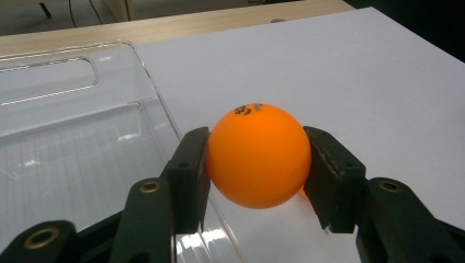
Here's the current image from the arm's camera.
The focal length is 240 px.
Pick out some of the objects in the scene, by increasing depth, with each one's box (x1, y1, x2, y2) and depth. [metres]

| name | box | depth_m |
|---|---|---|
| clear plastic tray | [0, 41, 243, 263] | 0.239 |
| white paper sheet | [139, 9, 465, 262] | 0.350 |

